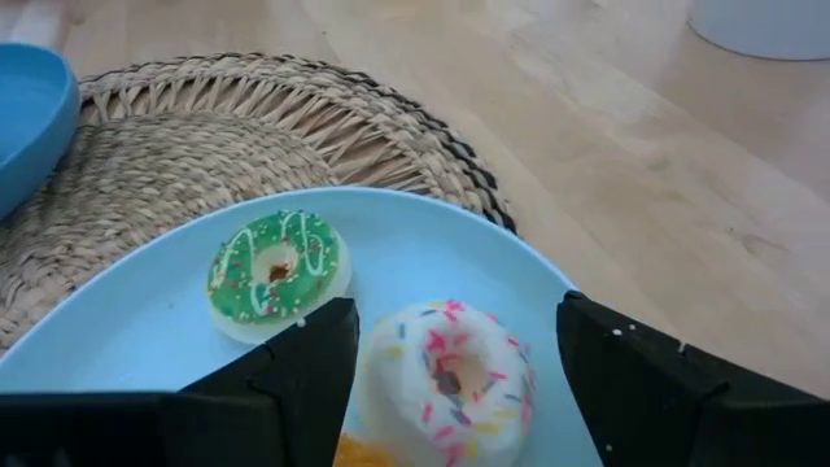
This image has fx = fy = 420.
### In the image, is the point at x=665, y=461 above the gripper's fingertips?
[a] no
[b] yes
[a]

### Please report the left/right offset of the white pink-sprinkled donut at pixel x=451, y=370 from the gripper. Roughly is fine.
Left by 2 mm

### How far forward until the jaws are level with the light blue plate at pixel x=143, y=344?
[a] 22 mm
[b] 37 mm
[a]

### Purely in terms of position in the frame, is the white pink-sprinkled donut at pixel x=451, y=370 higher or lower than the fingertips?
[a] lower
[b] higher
[a]

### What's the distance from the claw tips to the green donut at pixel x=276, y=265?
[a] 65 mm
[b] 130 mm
[a]

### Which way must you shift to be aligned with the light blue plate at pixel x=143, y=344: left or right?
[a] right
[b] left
[b]

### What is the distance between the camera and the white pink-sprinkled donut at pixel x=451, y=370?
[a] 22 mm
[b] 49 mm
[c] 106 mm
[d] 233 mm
[c]

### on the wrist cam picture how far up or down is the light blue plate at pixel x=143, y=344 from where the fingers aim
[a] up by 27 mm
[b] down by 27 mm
[b]

